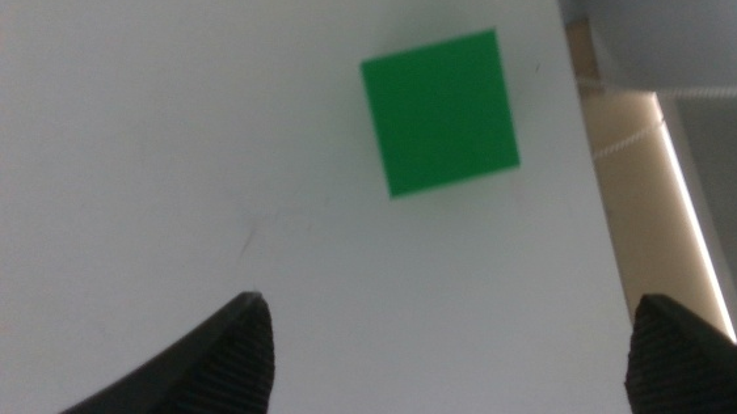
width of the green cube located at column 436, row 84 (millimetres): 47
